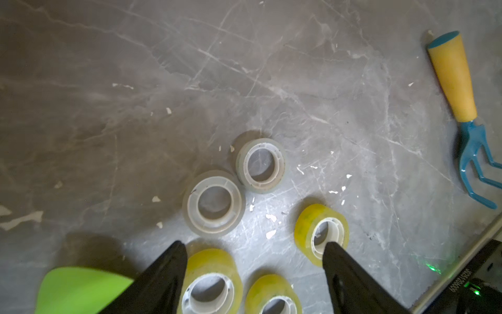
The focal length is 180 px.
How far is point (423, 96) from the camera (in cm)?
20.9
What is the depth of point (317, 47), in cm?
16.2
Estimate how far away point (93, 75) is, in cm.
11.2
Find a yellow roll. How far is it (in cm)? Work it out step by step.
Pixel: (316, 215)
Edge pixels: (301, 250), (341, 214)
Size in pixels = √((341 − 301)² + (250 − 214)²) = 54 px
Actual size ≈ 4.6 cm
Distance from the camera = focal length × actual size / size in pixels = 180 × 4.6 / 54 = 15.3 cm
